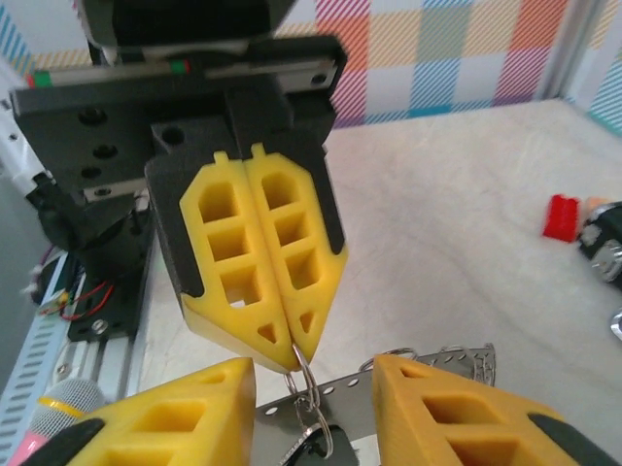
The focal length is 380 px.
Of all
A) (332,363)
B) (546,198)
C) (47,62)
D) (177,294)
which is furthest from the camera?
(47,62)

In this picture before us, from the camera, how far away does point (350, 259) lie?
45.2cm

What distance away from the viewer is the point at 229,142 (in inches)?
4.24

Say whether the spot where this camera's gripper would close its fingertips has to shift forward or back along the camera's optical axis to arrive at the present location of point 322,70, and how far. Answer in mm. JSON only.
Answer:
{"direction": "forward", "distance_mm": 40}

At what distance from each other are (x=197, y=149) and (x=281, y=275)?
4.1 centimetres

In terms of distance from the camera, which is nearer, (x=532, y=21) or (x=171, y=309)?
(x=171, y=309)

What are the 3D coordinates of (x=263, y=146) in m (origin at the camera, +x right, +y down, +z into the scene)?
(-0.012, -0.025, 0.107)

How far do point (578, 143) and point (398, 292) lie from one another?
1.404 ft

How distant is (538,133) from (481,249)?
30.4 centimetres

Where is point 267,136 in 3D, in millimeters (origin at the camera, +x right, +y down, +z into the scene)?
(-11, -28, 108)

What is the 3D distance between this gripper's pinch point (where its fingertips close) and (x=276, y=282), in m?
0.027

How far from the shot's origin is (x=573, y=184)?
0.522 m

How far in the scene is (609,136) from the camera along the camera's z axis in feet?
1.975

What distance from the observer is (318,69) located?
0.132 m

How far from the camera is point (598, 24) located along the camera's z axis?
64.3 centimetres

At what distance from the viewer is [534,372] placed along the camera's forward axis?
341 mm

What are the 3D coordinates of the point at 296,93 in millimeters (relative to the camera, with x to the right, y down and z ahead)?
(-3, -51, 139)

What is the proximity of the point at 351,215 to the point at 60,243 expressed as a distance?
330 millimetres

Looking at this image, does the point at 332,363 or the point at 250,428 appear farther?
the point at 332,363

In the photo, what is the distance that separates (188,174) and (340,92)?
63.9cm

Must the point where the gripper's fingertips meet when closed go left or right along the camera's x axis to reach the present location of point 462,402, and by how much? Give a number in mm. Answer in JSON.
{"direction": "right", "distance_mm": 28}

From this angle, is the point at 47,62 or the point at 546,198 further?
the point at 47,62

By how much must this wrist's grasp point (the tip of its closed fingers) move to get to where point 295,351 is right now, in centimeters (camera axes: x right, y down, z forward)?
(-0.4, -0.2, 1.3)

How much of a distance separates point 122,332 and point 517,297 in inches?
16.19

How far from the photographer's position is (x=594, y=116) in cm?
67.5

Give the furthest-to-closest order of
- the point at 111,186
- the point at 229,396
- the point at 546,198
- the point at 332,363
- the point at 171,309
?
the point at 546,198 > the point at 171,309 > the point at 332,363 > the point at 111,186 > the point at 229,396

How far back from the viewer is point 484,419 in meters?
0.067
